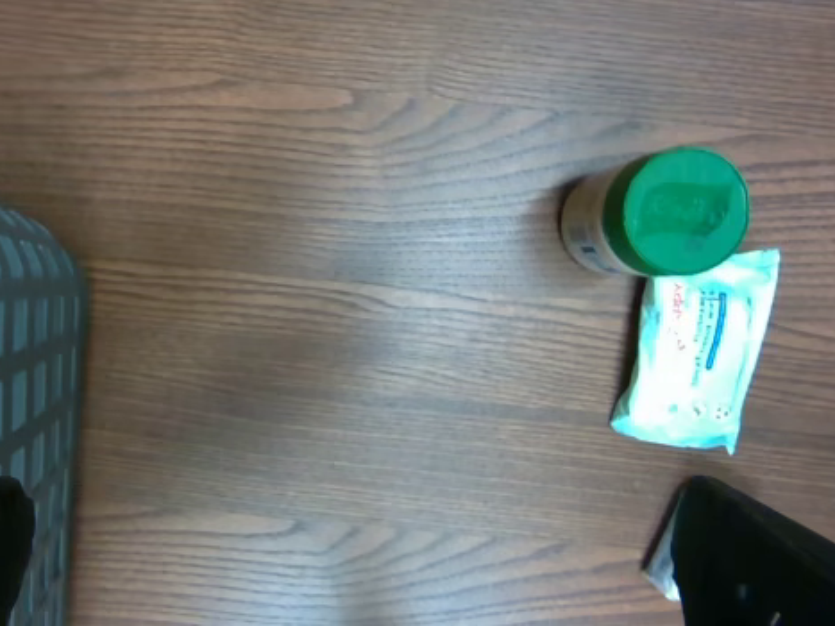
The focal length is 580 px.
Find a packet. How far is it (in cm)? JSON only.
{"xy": [705, 312], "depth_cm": 35.3}
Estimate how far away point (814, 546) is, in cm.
7.0
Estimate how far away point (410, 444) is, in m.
0.387
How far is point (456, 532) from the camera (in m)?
0.392
